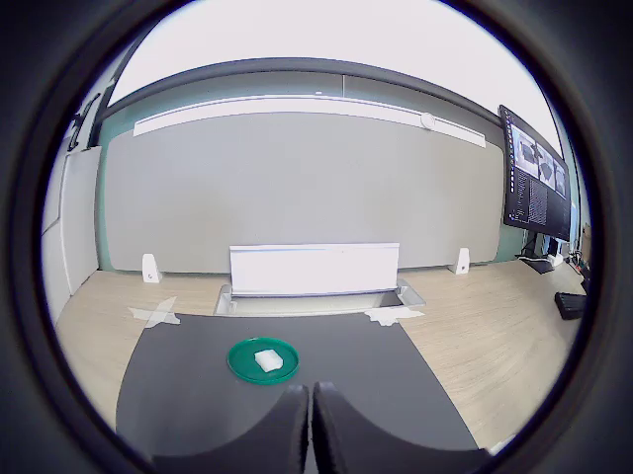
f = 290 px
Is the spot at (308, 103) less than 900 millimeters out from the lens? yes
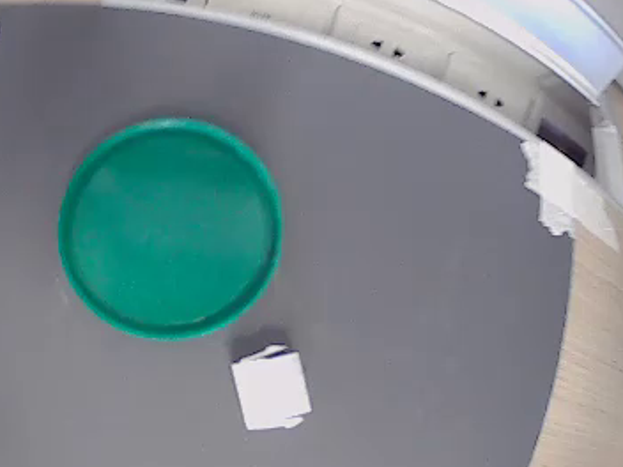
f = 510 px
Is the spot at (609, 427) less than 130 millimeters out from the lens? no
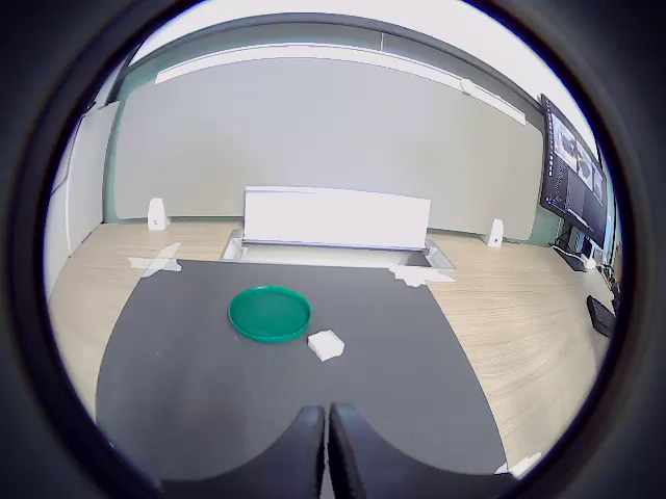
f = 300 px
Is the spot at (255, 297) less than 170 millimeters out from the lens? no
